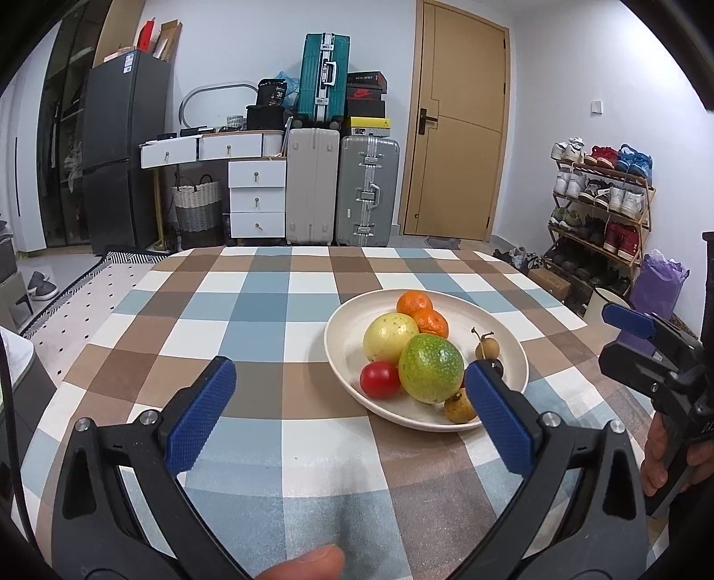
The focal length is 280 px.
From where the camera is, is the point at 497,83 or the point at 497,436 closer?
the point at 497,436

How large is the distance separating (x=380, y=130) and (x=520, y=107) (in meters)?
1.44

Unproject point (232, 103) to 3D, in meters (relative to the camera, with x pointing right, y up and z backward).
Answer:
(-0.851, 1.278, -1.569)

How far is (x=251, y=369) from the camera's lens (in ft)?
0.74

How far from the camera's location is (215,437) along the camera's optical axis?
157 millimetres

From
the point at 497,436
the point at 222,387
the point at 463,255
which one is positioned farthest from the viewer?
the point at 463,255

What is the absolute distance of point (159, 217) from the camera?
155.4cm

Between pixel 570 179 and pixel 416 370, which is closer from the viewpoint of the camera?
pixel 416 370

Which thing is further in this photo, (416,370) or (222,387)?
(416,370)

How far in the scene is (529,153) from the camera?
1.75m

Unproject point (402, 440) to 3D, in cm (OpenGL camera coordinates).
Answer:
(3.9, -11.7, -17.3)

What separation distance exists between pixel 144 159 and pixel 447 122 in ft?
7.30

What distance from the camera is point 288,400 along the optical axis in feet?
0.66

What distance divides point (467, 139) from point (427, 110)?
0.43m

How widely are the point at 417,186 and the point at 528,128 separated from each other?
1159mm

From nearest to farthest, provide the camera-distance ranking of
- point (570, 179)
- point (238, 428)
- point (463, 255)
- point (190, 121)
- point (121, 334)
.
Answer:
point (238, 428)
point (121, 334)
point (463, 255)
point (570, 179)
point (190, 121)

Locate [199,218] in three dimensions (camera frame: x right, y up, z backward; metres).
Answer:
(-0.937, 0.377, -1.502)

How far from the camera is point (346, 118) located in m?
1.50

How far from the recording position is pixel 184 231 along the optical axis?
152.7 cm

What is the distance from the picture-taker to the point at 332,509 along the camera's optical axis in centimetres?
12.2

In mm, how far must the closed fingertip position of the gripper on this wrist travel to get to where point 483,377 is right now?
65

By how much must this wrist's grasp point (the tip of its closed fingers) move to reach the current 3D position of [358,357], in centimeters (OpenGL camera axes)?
(0.9, -3.8, -11.8)

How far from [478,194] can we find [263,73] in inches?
79.42

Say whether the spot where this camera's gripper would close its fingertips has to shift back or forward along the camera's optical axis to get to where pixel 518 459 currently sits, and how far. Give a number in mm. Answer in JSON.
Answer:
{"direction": "back", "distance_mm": 74}

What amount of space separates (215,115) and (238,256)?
1.82 m

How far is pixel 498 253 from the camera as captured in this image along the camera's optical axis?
169.1 cm

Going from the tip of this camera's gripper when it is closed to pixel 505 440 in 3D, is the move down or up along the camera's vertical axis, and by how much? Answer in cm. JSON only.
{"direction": "down", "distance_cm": 1.7}
